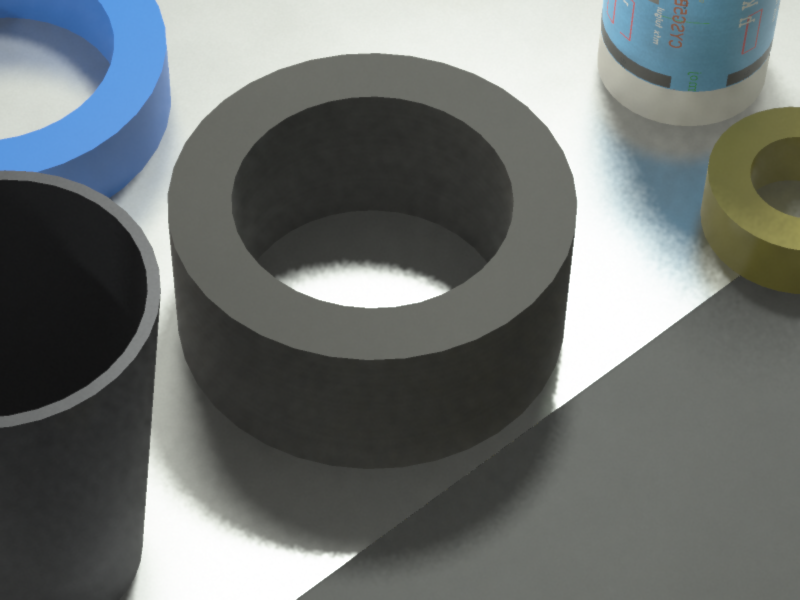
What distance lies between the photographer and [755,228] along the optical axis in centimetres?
67.2

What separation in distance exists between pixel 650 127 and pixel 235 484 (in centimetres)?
18.0

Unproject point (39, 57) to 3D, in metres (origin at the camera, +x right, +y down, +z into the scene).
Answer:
(-0.112, -0.075, 0.737)

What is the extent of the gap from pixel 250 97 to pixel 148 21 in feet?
0.225

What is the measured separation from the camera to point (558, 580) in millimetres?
619

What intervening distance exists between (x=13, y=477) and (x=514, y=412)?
0.537 ft

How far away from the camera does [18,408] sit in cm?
61.8

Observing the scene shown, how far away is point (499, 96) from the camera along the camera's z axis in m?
0.663

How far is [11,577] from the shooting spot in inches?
22.73

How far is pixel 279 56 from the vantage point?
2.425 ft

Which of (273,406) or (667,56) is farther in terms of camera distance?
(667,56)

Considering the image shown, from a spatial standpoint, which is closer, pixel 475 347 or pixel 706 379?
pixel 475 347

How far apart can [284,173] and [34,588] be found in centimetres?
15.1

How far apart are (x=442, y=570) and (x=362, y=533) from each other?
2.4 cm

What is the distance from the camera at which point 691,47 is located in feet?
2.286

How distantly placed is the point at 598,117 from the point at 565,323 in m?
0.082

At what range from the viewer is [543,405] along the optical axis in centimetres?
65.5

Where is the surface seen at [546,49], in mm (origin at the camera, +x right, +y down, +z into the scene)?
(46, -79, 743)

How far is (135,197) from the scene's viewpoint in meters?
0.701

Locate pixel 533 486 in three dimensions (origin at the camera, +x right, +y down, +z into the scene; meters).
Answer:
(0.036, 0.050, 0.638)

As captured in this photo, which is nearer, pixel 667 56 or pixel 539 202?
pixel 539 202
